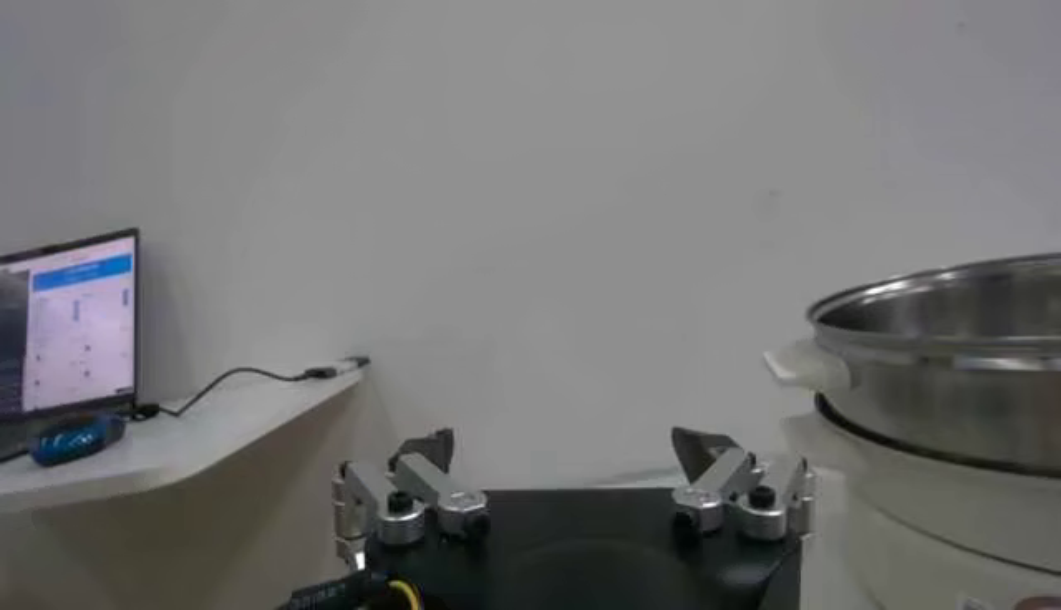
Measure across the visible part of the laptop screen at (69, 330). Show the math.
Physical size ≈ 23.1 cm
Endpoints: (69, 242), (69, 406)
Size in the image = 406 - 242 = 164 px
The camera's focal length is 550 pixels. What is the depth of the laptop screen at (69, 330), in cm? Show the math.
Distance = focal length × physical size / size in the image = 550 × 23.1 / 164 = 77.5 cm
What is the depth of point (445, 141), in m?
0.69
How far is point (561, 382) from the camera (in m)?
0.70
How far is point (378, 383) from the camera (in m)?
0.74
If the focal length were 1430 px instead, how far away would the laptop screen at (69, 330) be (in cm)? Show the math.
Distance = focal length × physical size / size in the image = 1430 × 23.1 / 164 = 201.4 cm
